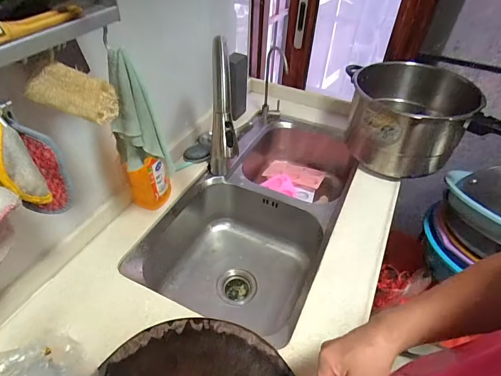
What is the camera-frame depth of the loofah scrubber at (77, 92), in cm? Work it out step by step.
Opposite edges: (27, 81), (118, 113)
Physical span across the view ≈ 12.4 cm
Apparent span = √((118 - 27)² + (113 - 81)²) = 96 px
Focal length ≈ 330 px
Distance = focal length × physical span / apparent span = 330 × 12.4 / 96 = 42.6 cm
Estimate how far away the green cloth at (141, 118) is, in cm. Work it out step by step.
Opposite edges: (108, 49), (170, 174)
Physical span across the view ≈ 23.5 cm
Apparent span = √((170 - 108)² + (174 - 49)²) = 140 px
Distance = focal length × physical span / apparent span = 330 × 23.5 / 140 = 55.4 cm
